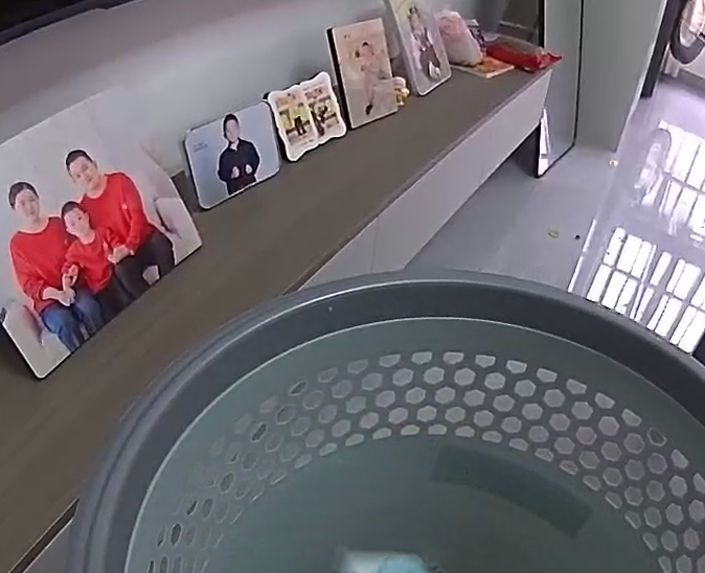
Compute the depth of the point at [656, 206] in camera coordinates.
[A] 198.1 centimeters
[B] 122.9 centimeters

A

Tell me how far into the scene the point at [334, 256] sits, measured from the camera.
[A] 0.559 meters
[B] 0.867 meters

B

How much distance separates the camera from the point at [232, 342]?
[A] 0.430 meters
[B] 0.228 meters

B

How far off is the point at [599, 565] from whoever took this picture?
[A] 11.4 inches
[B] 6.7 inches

A

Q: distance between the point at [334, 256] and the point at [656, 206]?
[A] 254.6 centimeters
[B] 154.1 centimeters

B

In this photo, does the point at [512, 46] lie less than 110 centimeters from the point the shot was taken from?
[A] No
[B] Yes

A

